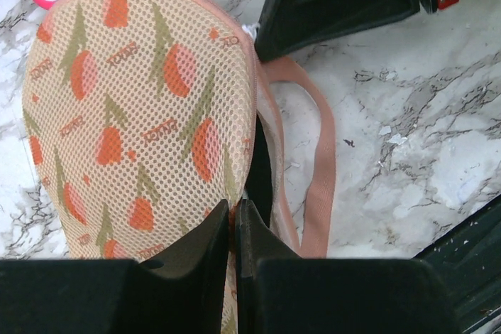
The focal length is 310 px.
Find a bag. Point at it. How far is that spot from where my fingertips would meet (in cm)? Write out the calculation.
Where the fingertips would meet: pixel (233, 205), depth ≈ 14.9 cm
Bag: pixel (147, 94), depth ≈ 15.8 cm
Forward = object depth - fingertip depth = 15.8 - 14.9 = 0.9 cm
Right of the fingertips ≈ -4.5 cm
Down from the fingertips ≈ -5.6 cm
Total distance = sqrt(forward^2 + right^2 + down^2) = sqrt(0.9^2 + (-4.5)^2 + (-5.6)^2) = 7.2 cm
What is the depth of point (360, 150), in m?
0.218
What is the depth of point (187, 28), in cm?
15.5
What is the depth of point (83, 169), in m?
0.169
